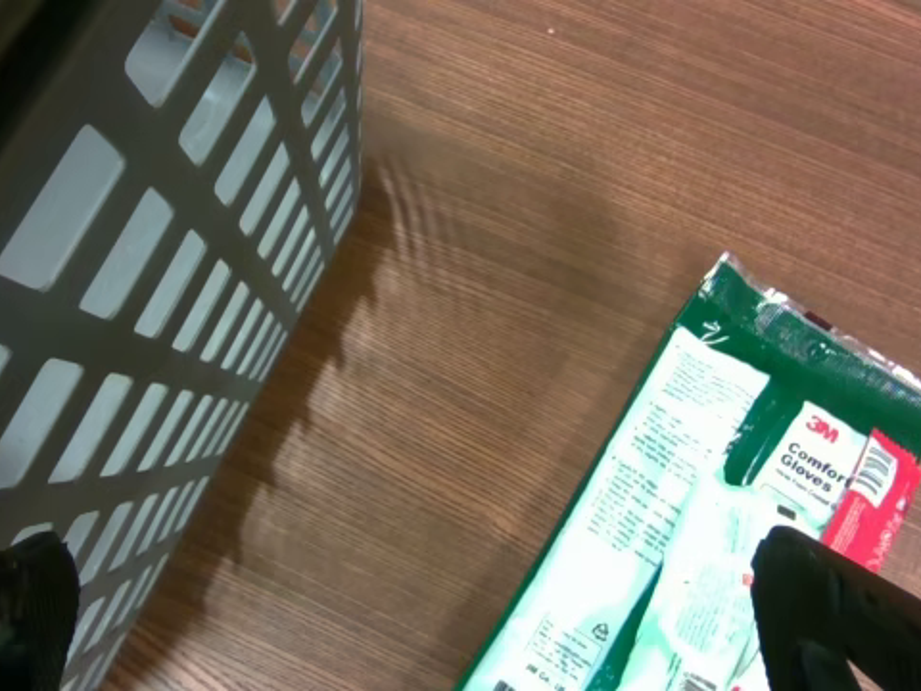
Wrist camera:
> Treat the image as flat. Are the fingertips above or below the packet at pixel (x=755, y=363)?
In the image, the fingertips are below the packet at pixel (x=755, y=363).
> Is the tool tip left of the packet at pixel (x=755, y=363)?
yes
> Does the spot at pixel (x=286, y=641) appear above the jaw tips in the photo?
No.
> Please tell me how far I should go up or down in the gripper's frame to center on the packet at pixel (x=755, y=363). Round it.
The gripper's vertical error to the packet at pixel (x=755, y=363), expressed in its own frame, is 0.08 meters down.
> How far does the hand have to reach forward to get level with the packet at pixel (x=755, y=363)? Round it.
The fingertips would draw even with the packet at pixel (x=755, y=363) after a forward move of 0.22 meters.
